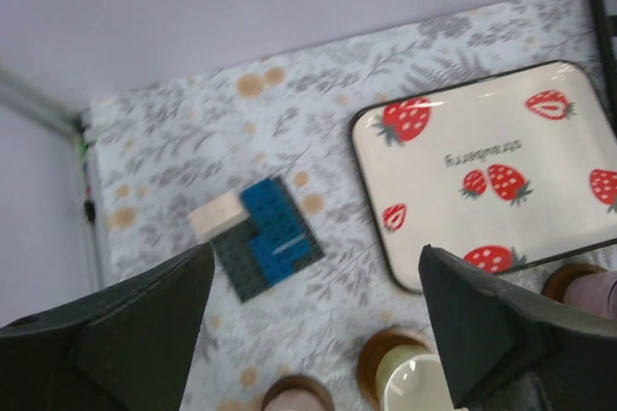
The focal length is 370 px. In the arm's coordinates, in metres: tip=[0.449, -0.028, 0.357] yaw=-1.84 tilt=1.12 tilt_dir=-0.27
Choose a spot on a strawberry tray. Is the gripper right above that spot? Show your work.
Strawberry tray: at (500, 181)
Where the gripper would land: (324, 286)
Gap right in the picture ~ 0.242 m
Gap up in the picture ~ 0.138 m
Picture right, in the arm's axes = (cos(yaw), sin(yaw)) = (cos(-1.84), sin(-1.84)) = (-0.266, -0.964)
Picture up, in the arm's axes = (-sin(yaw), cos(yaw)) = (0.964, -0.266)
Move = gap right * picture right + gap up * picture up = 0.242 * (-0.266, -0.964) + 0.138 * (0.964, -0.266) = (0.069, -0.270) m
Target = tip + move = (0.449, -0.028) + (0.069, -0.270) = (0.518, -0.298) m
Length of the move = sqrt(0.069**2 + (-0.270)**2) = 0.279 m
Lined up (within 0.02 m)? 0.279 >= 0.02, so no
